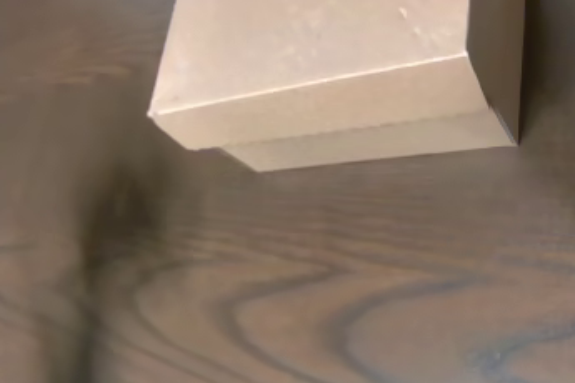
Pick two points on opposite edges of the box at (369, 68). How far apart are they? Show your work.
True size ~ 20.7 cm
Endpoints: (160, 68), (520, 68)
Size in pixels = 520 - 160 = 360 px
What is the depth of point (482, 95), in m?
0.243
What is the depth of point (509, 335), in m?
0.287
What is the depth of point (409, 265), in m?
0.327
